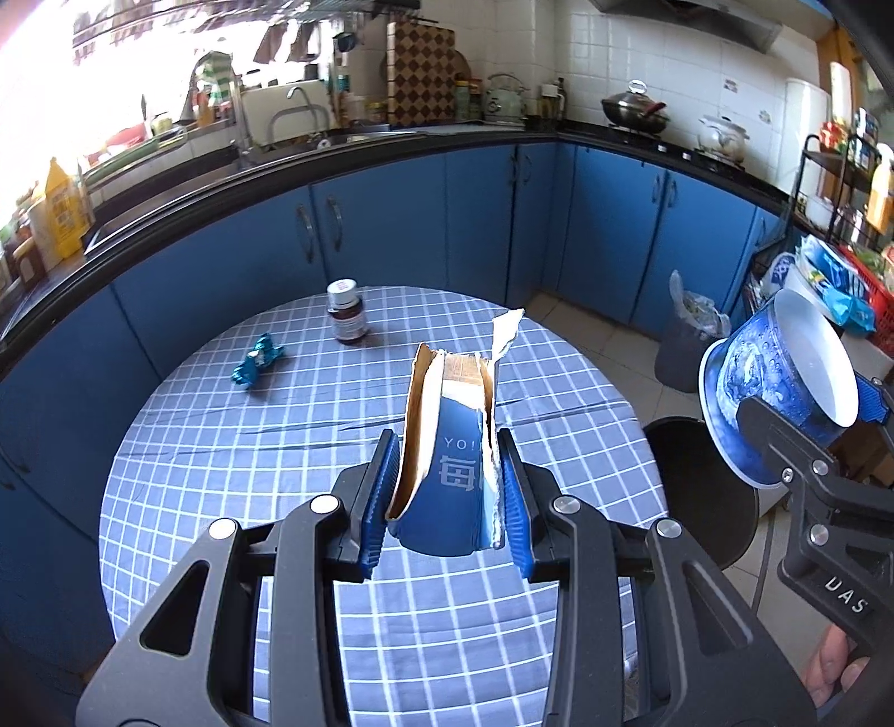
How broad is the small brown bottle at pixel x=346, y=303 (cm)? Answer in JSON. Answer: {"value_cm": 4.0}
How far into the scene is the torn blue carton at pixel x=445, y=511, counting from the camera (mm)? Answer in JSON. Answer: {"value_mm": 92}
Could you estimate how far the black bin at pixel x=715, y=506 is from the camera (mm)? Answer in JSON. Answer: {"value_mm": 364}
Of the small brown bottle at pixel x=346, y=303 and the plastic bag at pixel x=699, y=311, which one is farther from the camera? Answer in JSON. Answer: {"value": "plastic bag"}
